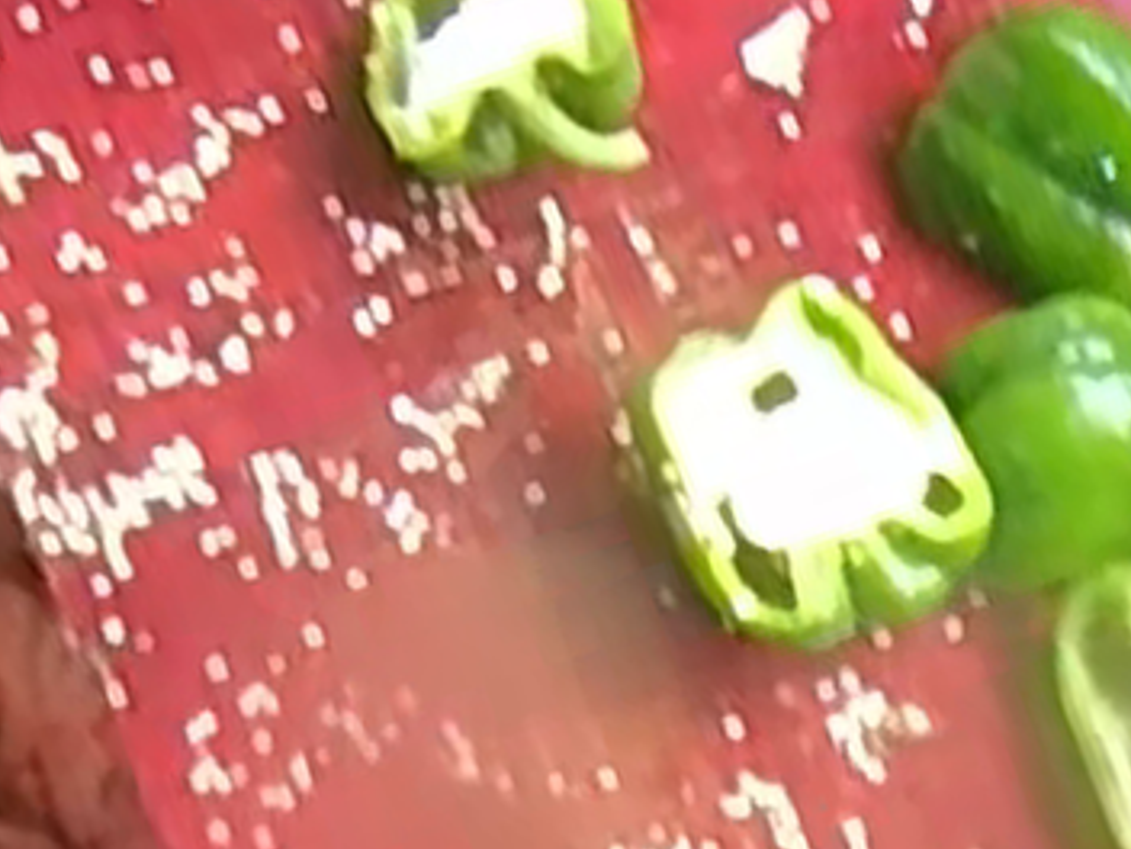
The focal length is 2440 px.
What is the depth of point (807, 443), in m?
0.558
